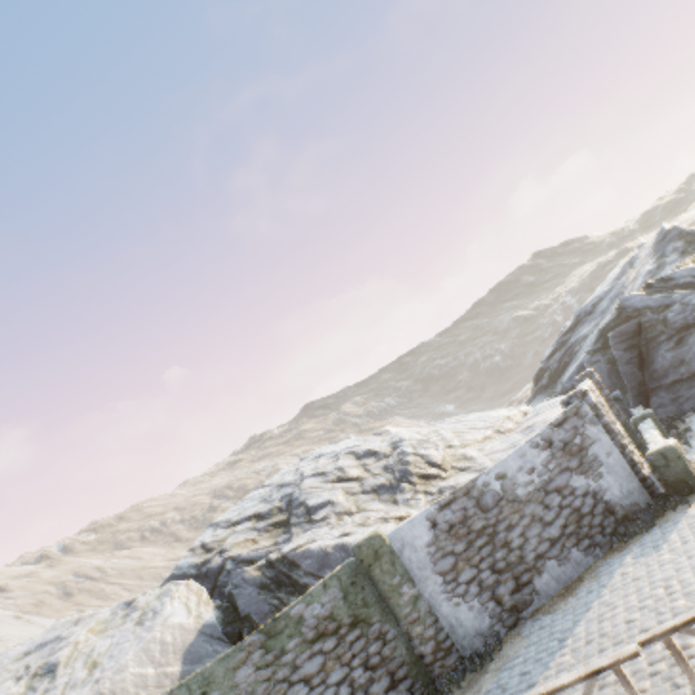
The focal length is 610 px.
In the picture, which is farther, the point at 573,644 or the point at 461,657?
the point at 461,657

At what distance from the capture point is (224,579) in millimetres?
18413

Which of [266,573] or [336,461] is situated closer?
[266,573]

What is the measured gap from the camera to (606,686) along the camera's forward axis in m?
7.58

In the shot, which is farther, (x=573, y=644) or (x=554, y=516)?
(x=554, y=516)

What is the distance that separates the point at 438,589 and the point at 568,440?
172 inches

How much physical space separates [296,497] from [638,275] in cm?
1865

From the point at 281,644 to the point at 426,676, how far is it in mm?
2872

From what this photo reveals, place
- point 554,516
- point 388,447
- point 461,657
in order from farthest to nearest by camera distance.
1. point 388,447
2. point 554,516
3. point 461,657

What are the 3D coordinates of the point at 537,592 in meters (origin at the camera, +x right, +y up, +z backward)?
(3.98, -5.14, -11.93)

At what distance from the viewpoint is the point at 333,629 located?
37.3ft

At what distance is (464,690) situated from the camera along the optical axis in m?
10.4

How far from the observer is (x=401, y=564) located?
11.8 meters

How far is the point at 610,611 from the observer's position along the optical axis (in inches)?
377

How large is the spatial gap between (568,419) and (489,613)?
4580 mm

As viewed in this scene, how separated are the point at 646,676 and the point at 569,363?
25.1 m

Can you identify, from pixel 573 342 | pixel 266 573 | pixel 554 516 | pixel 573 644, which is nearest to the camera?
pixel 573 644

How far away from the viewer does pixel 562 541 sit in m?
12.3

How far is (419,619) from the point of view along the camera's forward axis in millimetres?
11416

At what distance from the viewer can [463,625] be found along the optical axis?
11.6 m

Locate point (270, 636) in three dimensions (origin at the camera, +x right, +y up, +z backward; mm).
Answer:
(-1399, -5467, -11236)

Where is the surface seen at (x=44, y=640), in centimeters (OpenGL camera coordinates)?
(-812, -808, -1704)

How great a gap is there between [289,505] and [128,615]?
21.6ft
